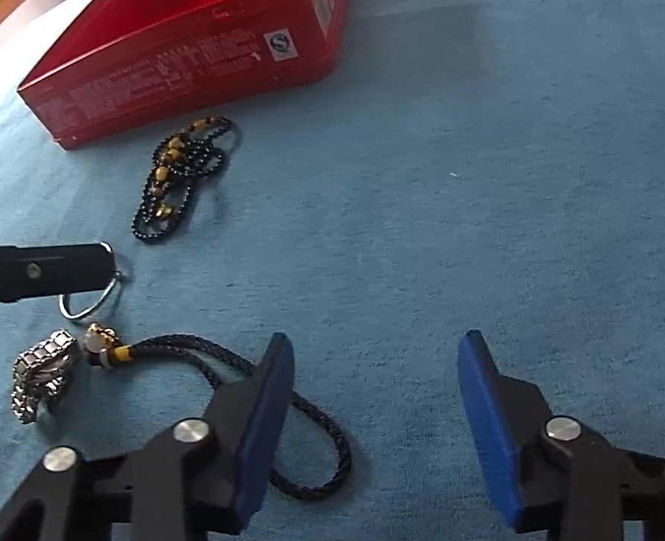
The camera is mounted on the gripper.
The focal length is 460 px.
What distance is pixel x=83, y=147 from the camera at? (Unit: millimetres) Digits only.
317
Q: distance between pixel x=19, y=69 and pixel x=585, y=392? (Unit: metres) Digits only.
0.812
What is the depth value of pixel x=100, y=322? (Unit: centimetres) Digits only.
21.7
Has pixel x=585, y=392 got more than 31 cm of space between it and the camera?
no
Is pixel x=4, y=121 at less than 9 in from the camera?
no
